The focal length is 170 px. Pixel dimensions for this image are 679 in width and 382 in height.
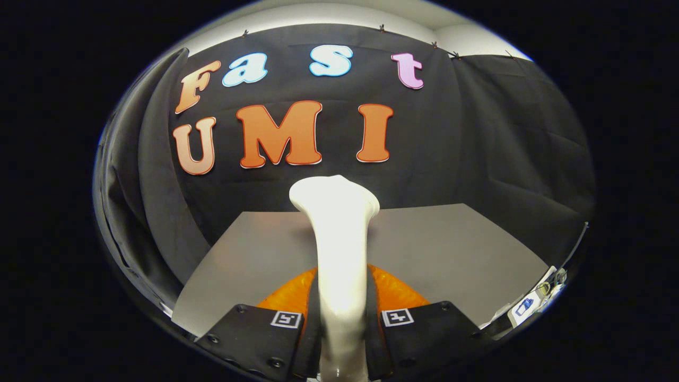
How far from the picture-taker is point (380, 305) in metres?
0.08

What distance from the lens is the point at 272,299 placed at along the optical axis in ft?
0.28

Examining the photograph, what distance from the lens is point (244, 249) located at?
0.755 feet

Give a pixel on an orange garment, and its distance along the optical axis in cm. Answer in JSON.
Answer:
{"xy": [395, 292], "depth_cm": 9.5}

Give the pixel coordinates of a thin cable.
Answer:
[575,247]

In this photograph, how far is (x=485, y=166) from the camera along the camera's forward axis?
0.75 meters

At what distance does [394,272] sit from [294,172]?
68.2 centimetres

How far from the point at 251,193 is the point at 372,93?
793mm

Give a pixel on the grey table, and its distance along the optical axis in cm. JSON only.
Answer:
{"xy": [451, 243], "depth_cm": 24.3}

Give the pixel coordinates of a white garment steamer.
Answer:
(339, 249)

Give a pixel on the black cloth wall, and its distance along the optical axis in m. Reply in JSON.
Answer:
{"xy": [477, 148], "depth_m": 0.763}

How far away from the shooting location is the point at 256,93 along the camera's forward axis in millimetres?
554

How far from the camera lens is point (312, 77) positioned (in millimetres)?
576

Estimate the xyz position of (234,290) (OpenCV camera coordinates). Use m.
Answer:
(-0.129, 0.125, 0.146)

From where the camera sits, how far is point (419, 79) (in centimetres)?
64.7

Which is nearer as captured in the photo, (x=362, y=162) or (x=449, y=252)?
(x=449, y=252)

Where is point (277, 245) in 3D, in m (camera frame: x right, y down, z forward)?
(-0.104, 0.085, 0.249)

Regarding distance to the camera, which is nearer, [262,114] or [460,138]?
[262,114]

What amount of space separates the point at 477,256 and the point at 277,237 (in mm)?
331

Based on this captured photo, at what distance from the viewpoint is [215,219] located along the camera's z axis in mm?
770

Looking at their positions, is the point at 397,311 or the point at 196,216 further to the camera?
the point at 196,216

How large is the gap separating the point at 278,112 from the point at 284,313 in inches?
30.80
